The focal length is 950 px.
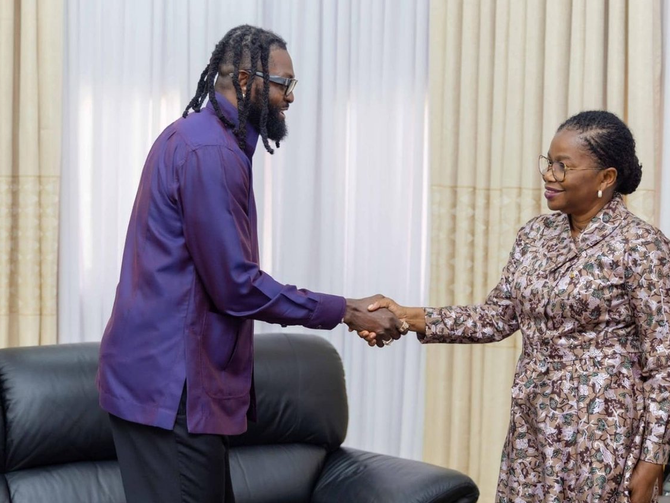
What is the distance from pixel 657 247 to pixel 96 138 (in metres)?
2.79

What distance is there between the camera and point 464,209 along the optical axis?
377 cm

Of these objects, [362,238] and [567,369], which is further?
[362,238]

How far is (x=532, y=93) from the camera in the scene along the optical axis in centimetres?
360

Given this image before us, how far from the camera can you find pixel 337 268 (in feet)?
13.9

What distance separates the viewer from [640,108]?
334 cm

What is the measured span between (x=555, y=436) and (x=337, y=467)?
1.23m

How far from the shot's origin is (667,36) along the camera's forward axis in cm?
341

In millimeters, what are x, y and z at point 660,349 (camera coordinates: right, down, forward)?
(687, 207, 1971)

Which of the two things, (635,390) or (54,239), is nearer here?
(635,390)

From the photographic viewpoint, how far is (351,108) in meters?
4.20

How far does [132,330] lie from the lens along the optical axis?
199 cm

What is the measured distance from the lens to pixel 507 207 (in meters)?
3.68

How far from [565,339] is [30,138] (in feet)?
8.69

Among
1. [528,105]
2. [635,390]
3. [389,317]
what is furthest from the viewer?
[528,105]

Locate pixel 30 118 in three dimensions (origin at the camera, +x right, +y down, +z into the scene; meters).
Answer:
(-1.24, -0.54, 3.95)

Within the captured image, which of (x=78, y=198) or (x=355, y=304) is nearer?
(x=355, y=304)

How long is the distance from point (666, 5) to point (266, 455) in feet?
7.06

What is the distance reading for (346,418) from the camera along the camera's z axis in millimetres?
3290

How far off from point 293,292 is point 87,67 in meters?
2.39

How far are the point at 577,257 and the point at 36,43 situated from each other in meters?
2.69

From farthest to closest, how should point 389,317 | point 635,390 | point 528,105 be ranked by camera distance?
point 528,105
point 389,317
point 635,390

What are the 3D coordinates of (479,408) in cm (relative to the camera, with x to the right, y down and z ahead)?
(58, 63, 378)
